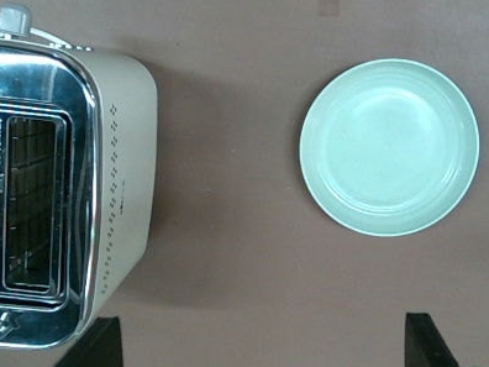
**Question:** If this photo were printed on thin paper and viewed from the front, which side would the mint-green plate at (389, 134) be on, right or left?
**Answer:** right

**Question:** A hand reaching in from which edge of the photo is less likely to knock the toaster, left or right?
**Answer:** right

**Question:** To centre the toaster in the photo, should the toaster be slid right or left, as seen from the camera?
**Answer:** right

